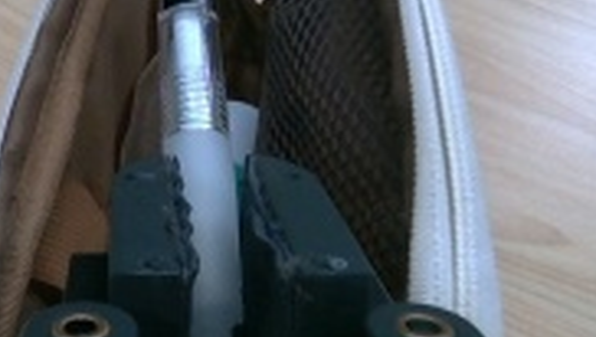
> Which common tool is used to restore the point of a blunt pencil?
A pencil sharpener.
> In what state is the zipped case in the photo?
The case is unzipped and open.
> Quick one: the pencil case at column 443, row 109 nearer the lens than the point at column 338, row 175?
yes
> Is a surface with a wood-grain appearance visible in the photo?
Yes, it is.
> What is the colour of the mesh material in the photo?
The mesh material is dark brown.
